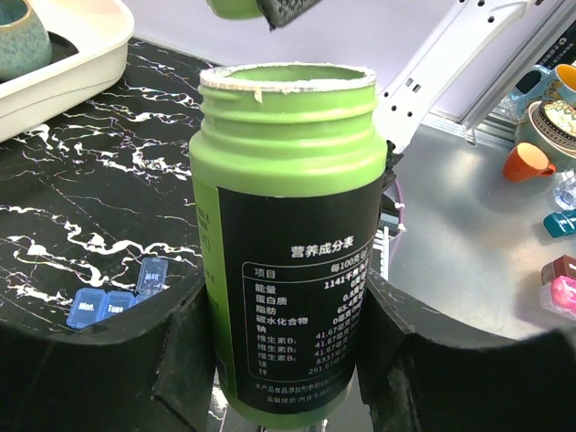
At what distance from the camera does the point at (536, 216) appear? In cm, please.
=> It's about 62.8 centimetres away.
Depth to the point at (507, 31), please. In cm, please.
=> Around 59.6 centimetres.
What's the depth of the point at (198, 15) in this frame? In cm, please.
=> Roughly 64.8 centimetres.
please estimate depth for the point at (49, 220)
In cm, please.
=> 42.2 centimetres, roughly.
ok so the point at (424, 405) and the point at (163, 77), which one is further away from the camera in this shot
=> the point at (163, 77)
What's the range from the camera to the point at (423, 247)? In cm, please.
=> About 53.3 centimetres.
